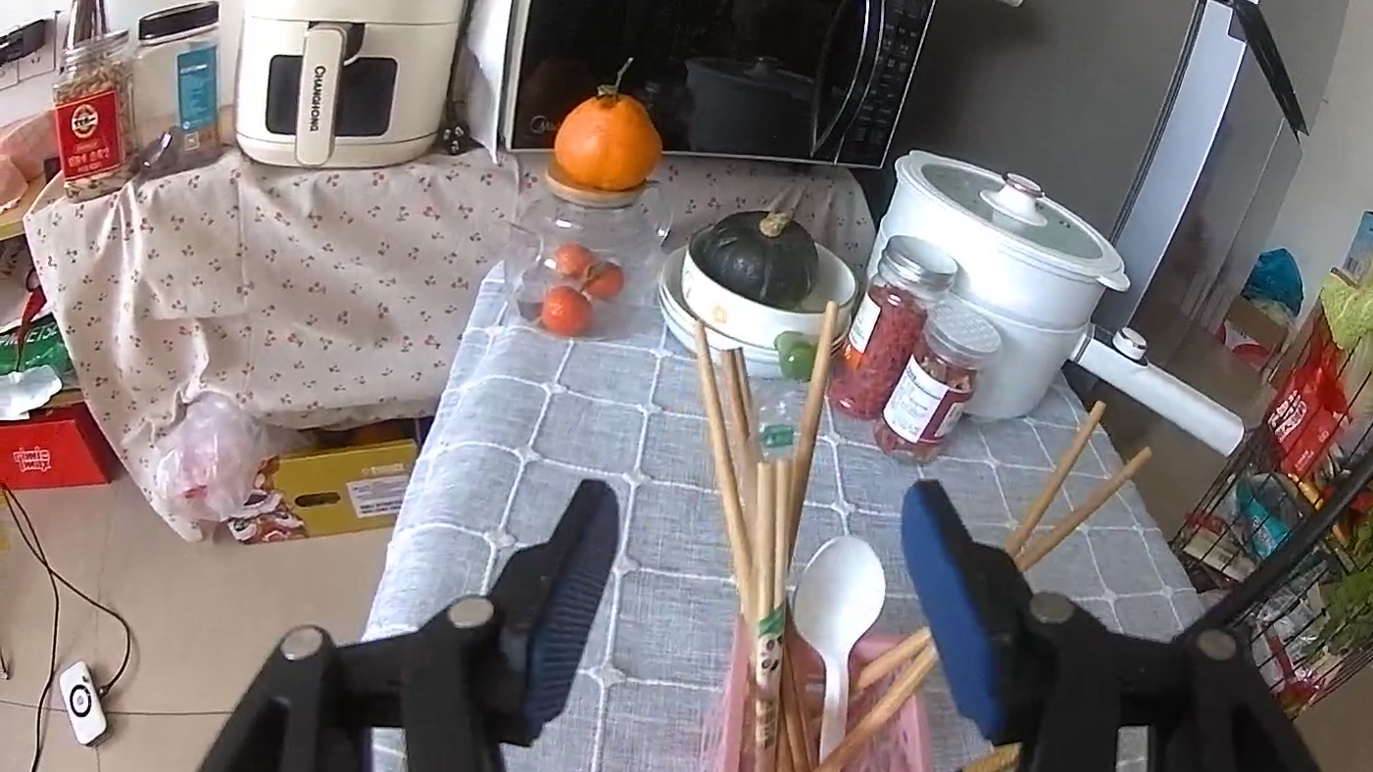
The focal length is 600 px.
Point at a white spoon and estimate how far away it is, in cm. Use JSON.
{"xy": [841, 590], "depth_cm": 21.0}
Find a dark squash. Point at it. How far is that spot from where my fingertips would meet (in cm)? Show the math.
Where the fingertips would meet: pixel (756, 499), depth ≈ 13.1 cm
Dark squash: pixel (760, 258), depth ≈ 48.1 cm
Ahead = object depth - fingertip depth = 48.1 - 13.1 = 35.0 cm
Right of the fingertips ≈ 0.2 cm
Down from the fingertips ≈ -10.2 cm
Total distance = √(ahead² + right² + down²) = √(35.0² + 0.2² + (-10.2)²) = 36.5 cm
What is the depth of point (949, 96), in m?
0.81
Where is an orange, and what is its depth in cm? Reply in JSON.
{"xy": [568, 312], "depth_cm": 47.6}
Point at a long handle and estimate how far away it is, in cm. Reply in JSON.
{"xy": [323, 37], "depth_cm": 33.4}
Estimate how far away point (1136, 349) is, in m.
0.49
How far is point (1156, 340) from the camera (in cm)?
78.2
